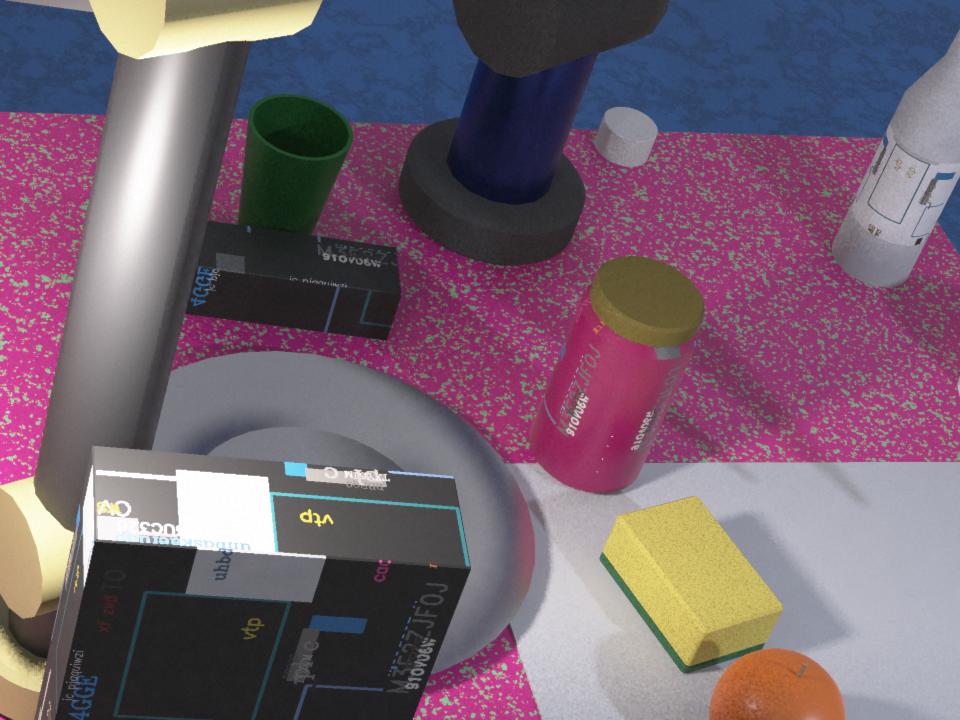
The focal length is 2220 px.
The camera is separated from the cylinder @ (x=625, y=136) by 1.6 m.
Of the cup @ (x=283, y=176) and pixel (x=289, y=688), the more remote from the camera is the cup @ (x=283, y=176).
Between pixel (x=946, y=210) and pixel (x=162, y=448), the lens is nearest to pixel (x=162, y=448).
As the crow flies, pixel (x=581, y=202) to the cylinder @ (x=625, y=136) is 0.1 m.
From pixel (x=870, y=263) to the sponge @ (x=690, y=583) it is 0.4 m.
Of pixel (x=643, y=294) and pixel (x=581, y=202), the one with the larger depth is pixel (x=581, y=202).
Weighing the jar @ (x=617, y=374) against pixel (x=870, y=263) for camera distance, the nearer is the jar @ (x=617, y=374).
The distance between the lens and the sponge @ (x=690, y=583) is 1.3 m.
